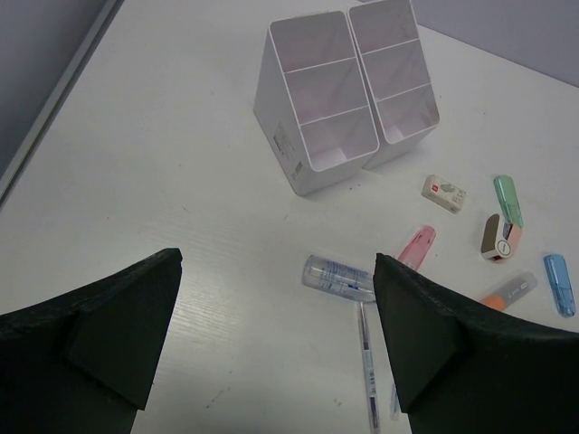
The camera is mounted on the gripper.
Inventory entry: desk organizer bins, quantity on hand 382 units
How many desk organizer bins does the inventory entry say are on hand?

382 units

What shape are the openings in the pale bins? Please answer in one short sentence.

The openings are roughly rectangular.

Estimate the camera's range to the spot at (x=444, y=192).

48.2cm.

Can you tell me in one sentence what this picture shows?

Two dark gripper fingers reach over a white table that holds a pair of white divided bins and a scattering of small, colorful stationery-like items.

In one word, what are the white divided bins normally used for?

Storage

From this vantage point, how far off is the pink highlighter at (x=416, y=245)?

44.9cm.

